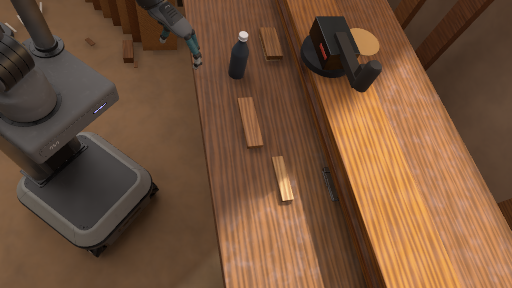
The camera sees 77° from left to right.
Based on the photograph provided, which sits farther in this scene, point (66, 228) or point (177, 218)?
point (177, 218)

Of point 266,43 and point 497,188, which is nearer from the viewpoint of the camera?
point 266,43

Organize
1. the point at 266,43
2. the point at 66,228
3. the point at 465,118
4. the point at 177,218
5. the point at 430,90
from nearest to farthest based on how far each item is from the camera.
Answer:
the point at 266,43 < the point at 430,90 < the point at 66,228 < the point at 177,218 < the point at 465,118

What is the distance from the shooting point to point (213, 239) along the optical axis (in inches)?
64.69

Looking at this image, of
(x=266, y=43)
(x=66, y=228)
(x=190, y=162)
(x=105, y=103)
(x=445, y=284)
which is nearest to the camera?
(x=445, y=284)

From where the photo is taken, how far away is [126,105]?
1.91 m

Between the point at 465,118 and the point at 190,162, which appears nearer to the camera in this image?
the point at 190,162

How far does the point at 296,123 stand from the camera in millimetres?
1063

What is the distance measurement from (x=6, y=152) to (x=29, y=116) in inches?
18.15

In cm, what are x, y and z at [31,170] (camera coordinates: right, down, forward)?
(-89.3, 10.5, 127.8)

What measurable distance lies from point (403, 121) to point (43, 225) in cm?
165.5

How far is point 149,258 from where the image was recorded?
60.93 inches

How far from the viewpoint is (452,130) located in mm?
1176

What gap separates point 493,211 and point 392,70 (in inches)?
23.72

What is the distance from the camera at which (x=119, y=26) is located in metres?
2.18

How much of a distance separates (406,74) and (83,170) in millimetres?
1435

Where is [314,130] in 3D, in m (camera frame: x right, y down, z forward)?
(0.194, -0.045, 1.063)

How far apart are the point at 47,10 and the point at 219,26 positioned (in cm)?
161.7

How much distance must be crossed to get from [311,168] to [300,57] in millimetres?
384

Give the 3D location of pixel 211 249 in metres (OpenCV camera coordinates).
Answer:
(-0.224, 0.532, 1.619)

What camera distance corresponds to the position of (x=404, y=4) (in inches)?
81.63

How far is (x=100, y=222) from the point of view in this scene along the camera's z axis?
1.35m

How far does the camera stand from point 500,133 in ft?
6.16
